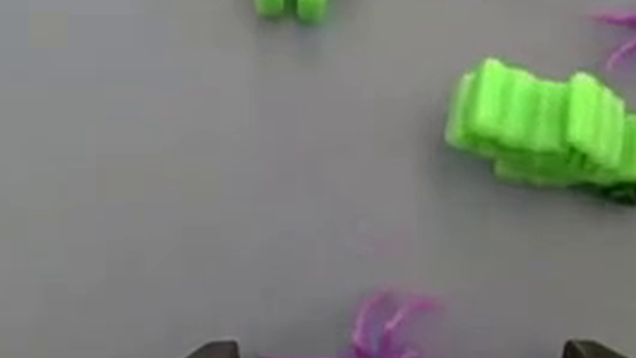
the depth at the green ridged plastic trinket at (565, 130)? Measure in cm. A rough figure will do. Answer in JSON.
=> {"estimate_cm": 10}
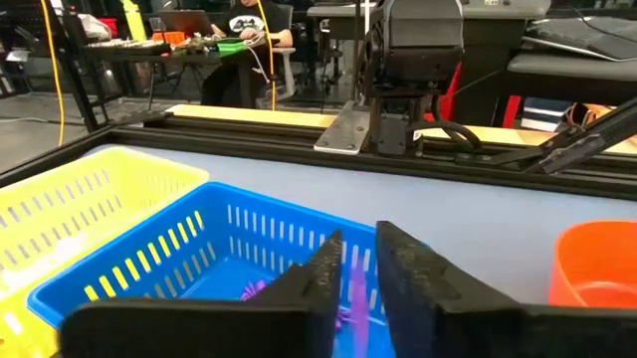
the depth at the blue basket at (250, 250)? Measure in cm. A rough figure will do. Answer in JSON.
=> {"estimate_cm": 22}
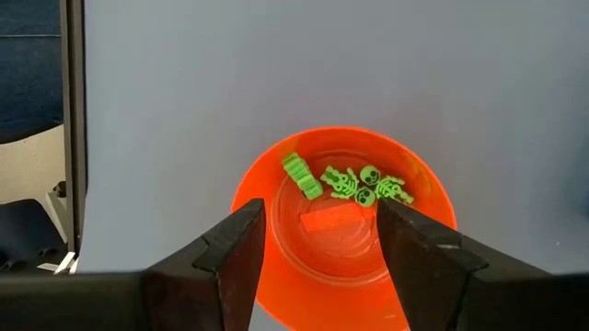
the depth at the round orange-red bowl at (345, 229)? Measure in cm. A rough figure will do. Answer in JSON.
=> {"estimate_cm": 20}
